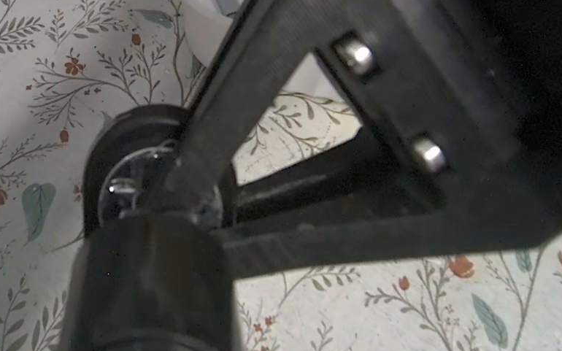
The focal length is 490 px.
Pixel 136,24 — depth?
approximately 13.0 in

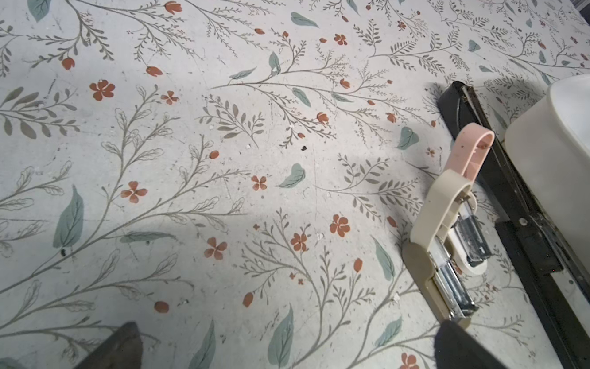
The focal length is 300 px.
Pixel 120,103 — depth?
approximately 8.3 in

